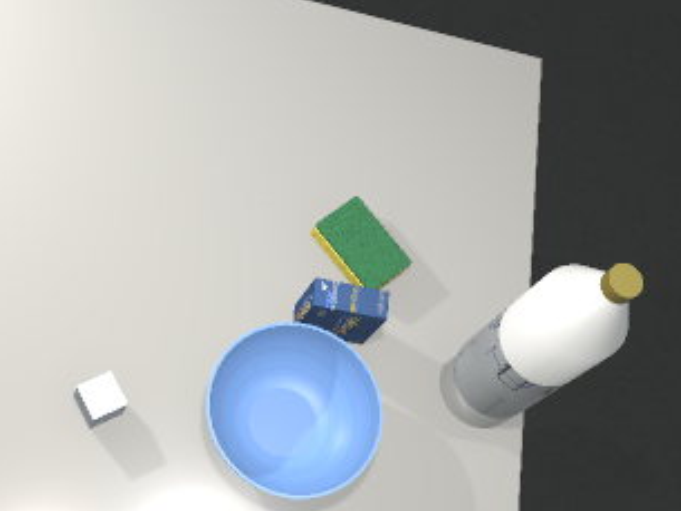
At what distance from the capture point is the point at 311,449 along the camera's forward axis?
1.251 metres

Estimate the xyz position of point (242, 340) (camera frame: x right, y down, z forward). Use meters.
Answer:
(-0.093, 0.080, 1.219)

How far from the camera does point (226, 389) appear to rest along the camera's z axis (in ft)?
4.045

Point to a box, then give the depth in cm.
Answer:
(342, 309), 123.1 cm

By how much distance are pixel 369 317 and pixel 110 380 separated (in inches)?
9.90

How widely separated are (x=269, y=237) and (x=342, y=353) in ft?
0.506

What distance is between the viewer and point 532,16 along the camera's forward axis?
259.2cm

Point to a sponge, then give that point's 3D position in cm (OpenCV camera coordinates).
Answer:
(360, 246), at (2.0, -0.9, 132.4)

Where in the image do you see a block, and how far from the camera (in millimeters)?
(99, 400), 1179 millimeters

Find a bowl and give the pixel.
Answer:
[293,409]

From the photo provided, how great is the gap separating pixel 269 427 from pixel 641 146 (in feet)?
4.936

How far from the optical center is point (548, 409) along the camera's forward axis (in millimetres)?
2281

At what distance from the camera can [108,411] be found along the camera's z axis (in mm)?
1177

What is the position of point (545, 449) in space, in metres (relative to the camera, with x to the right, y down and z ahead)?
(0.355, 0.336, 2.251)

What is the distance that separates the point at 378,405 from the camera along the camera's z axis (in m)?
1.234

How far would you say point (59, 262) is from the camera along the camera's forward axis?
1.254 metres

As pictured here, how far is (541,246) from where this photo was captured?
2401mm
